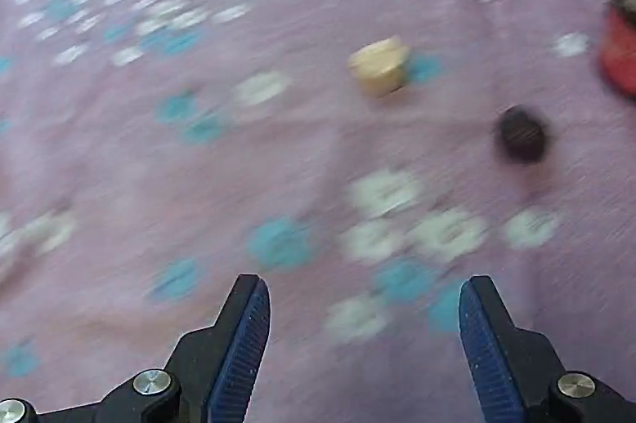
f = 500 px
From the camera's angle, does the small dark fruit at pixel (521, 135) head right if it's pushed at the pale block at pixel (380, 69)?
no
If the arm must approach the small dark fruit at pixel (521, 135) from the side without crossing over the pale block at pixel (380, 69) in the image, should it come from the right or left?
right
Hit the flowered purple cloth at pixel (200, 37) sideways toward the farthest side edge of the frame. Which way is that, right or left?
right
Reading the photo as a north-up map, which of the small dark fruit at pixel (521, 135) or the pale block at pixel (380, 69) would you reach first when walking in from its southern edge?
the small dark fruit
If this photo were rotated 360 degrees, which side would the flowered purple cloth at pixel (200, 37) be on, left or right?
left
